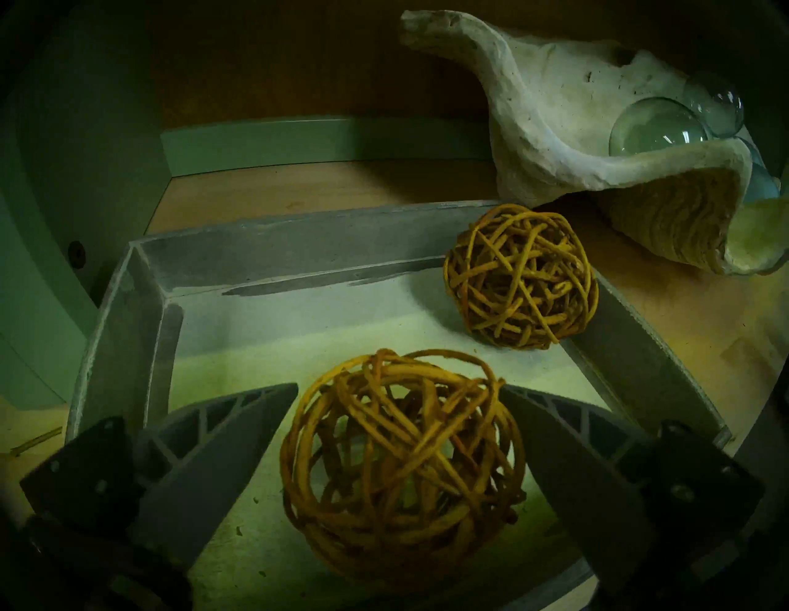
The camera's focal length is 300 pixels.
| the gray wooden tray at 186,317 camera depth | 0.18 meters |
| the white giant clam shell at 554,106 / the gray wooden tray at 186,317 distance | 0.40 meters |
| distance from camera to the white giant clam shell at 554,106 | 0.29 meters |
